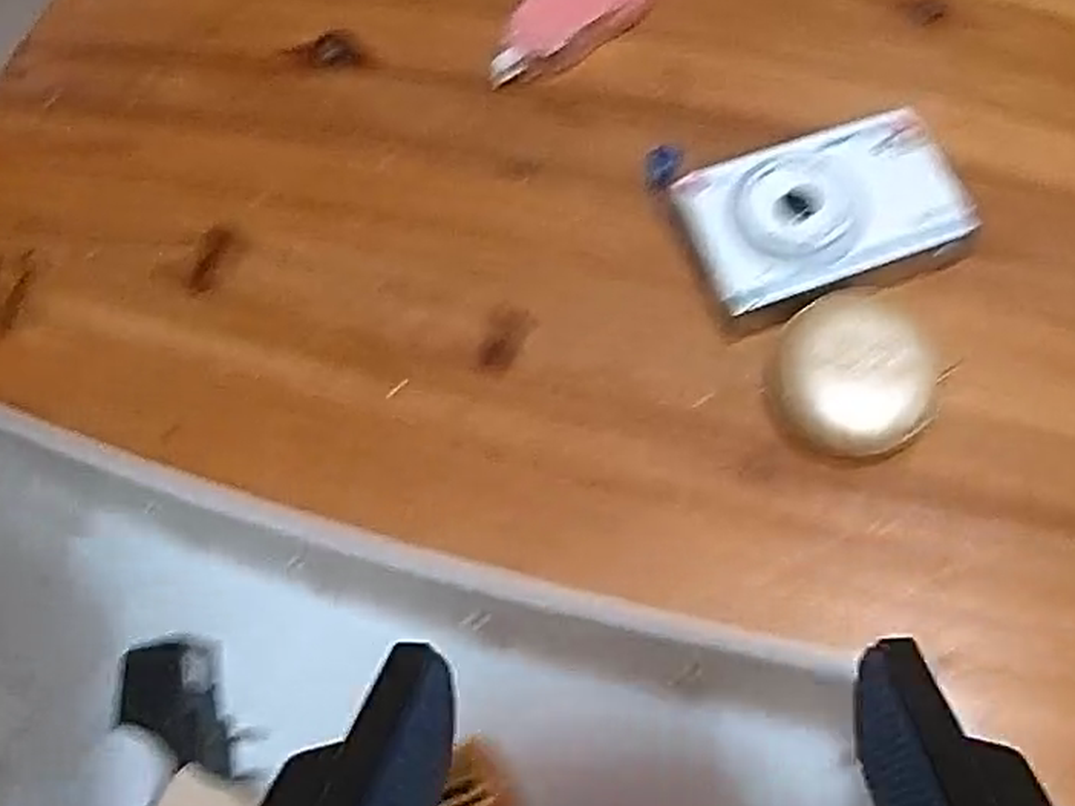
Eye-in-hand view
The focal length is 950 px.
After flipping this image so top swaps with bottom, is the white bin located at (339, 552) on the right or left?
left

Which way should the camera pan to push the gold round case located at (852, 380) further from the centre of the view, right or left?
left

